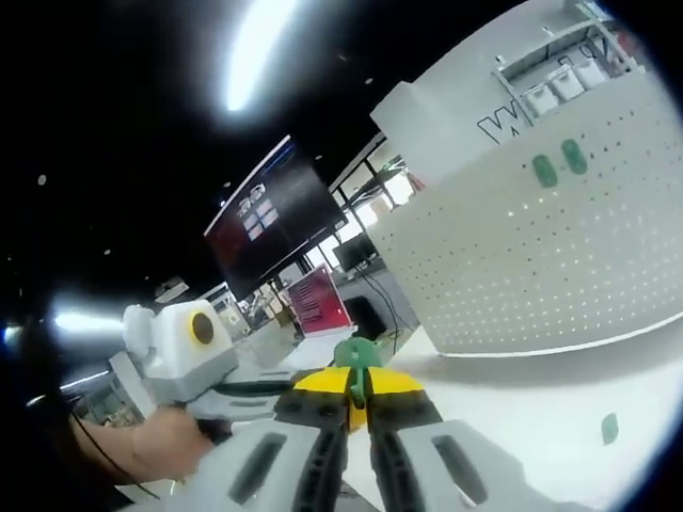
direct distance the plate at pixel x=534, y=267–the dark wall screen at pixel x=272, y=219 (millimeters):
721
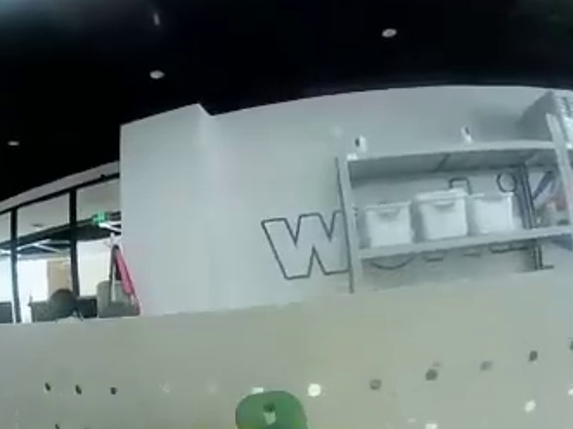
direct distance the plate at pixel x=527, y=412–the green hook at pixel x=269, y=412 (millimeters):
123
